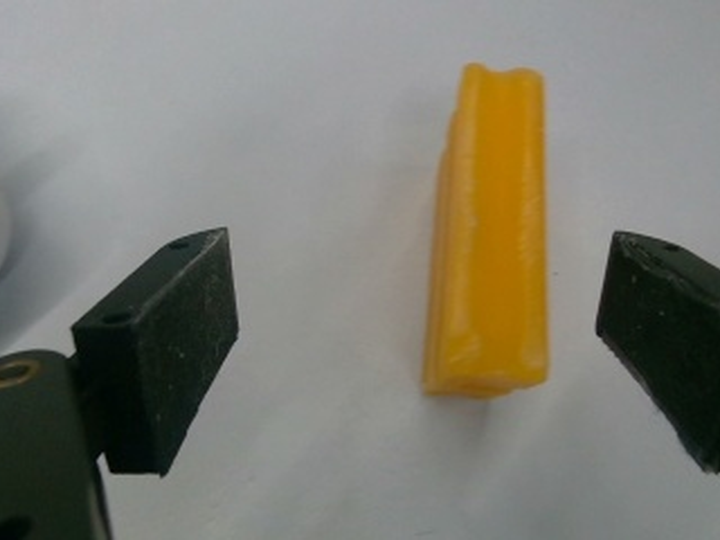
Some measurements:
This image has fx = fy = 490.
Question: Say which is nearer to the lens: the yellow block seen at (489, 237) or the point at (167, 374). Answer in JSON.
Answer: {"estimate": "point at (167, 374)"}

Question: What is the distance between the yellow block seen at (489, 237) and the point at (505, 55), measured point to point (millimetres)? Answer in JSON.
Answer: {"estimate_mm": 155}

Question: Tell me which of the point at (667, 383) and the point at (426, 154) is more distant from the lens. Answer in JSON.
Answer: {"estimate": "point at (426, 154)"}

